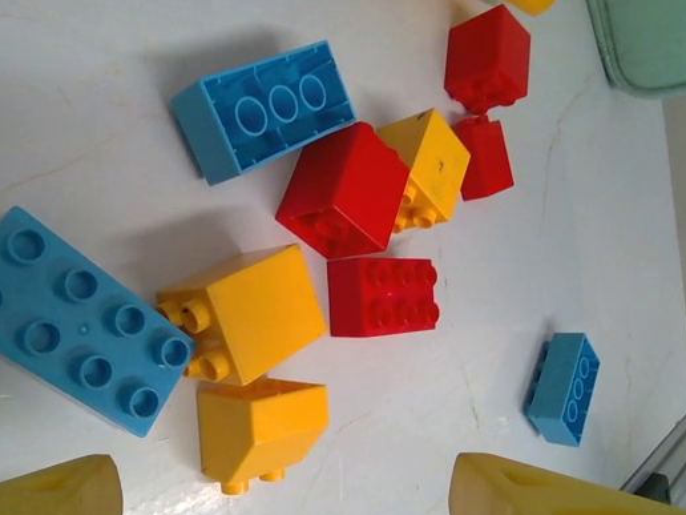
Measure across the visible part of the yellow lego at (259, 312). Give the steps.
Real size: about 4.1 cm
Opposite edges: (196, 339), (312, 290)
Size in pixels = sqrt((312 - 196)^2 + (339 - 290)^2) = 126 px
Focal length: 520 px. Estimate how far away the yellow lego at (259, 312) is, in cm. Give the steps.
Depth = focal length * real size / size in pixels = 520 * 4.1 / 126 = 16.9 cm
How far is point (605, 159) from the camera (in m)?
0.432
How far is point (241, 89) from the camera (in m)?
0.174
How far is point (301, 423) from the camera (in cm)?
16.5
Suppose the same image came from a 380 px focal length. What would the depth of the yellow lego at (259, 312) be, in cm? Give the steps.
Depth = focal length * real size / size in pixels = 380 * 4.1 / 126 = 12.4 cm
